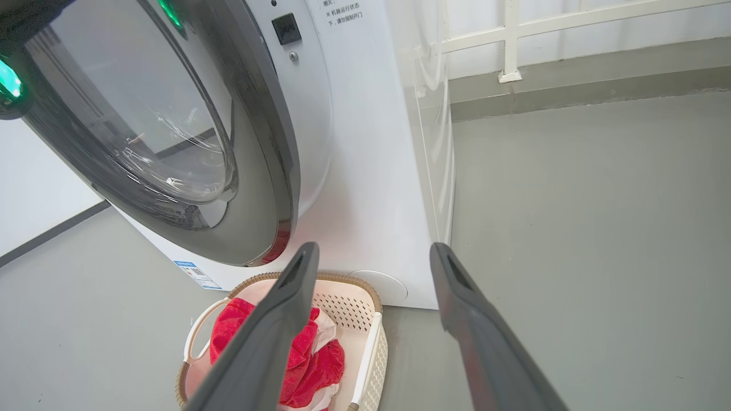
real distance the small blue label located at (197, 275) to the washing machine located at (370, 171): 58.2 centimeters.
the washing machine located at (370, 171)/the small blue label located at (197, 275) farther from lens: The small blue label.
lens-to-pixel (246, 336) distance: 6.5 centimeters.
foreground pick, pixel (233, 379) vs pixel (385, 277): Pixel (233, 379).
